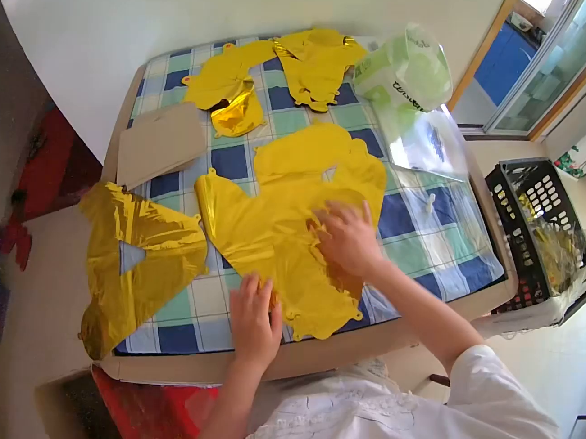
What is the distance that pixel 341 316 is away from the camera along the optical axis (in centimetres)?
43.6

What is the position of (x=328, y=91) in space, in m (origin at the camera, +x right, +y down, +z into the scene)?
(0.087, -0.333, 0.661)

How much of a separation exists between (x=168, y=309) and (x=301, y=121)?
0.481m

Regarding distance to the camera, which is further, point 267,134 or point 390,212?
point 267,134

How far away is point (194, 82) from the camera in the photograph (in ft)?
2.189

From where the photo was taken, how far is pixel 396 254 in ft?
1.608

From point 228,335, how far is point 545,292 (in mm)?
704

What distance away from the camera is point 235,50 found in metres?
0.731

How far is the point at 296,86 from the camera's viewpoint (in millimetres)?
672

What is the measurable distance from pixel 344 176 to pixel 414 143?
0.683ft

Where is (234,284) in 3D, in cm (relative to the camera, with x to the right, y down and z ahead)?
(-10.3, 11.2, 46.6)

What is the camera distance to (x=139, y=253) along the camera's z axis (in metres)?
0.477

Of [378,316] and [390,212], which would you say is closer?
[378,316]

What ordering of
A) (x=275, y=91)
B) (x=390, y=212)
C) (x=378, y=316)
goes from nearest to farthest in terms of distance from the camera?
(x=378, y=316), (x=390, y=212), (x=275, y=91)

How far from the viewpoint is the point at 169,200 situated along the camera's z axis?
0.523 meters

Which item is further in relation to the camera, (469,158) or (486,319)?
(486,319)

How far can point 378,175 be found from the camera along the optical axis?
552mm

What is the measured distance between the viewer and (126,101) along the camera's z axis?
2.105ft

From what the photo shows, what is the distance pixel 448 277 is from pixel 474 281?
0.071m

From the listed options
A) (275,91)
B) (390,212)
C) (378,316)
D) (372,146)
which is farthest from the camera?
(275,91)

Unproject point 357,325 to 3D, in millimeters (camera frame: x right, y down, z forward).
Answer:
(109, 180, 437)

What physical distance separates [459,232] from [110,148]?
85.1 cm

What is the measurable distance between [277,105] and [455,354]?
0.627 metres
